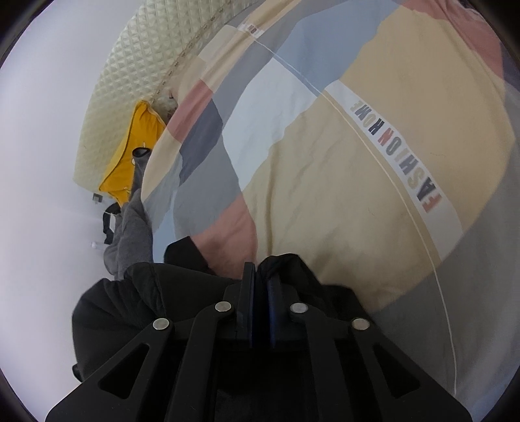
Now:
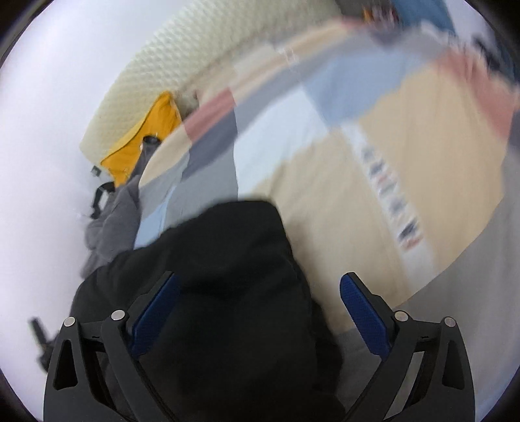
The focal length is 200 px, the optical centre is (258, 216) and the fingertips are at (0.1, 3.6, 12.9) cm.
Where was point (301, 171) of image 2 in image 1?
[298, 146]
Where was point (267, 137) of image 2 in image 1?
[254, 118]
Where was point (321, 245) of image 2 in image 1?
[337, 224]
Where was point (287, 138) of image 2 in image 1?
[274, 114]
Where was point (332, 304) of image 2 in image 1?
[361, 284]
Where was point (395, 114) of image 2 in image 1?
[382, 62]
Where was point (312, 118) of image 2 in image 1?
[295, 85]
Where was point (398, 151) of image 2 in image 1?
[395, 100]
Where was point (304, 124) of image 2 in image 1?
[288, 94]
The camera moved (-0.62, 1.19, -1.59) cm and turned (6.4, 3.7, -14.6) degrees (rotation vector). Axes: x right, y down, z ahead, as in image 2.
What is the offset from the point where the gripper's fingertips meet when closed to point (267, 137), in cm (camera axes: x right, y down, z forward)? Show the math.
Same point in image 1: (254, 118)
Lens distortion: small
Corrected for the turn = (254, 118) rotated by (-6.4, -3.7, 14.6) degrees = (263, 145)
Shift in y = 145 − 137 = 8 px, too small to triangulate
Estimated depth ≈ 33.0 cm
Right of the camera ≈ 1.6 cm
Down from the camera ≈ -13.7 cm
Offset = (right, down, depth) − fingertips = (1.6, -13.7, 33.0) − (0.1, 3.6, 12.9) = (1.5, -17.3, 20.1) cm
Between the fingers? no
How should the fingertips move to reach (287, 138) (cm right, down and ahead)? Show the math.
Same point in image 1: (274, 114)
Lens distortion: small
Corrected for the turn = (274, 114) rotated by (-6.4, -3.7, 14.6) degrees = (282, 146)
Shift in y = 146 − 138 = 8 px, too small to triangulate
Estimated depth ≈ 30.0 cm
Right of the camera ≈ 4.5 cm
Down from the camera ≈ -12.4 cm
Offset = (right, down, depth) − fingertips = (4.5, -12.4, 30.0) − (0.1, 3.6, 12.9) = (4.4, -16.0, 17.1) cm
Between the fingers? no
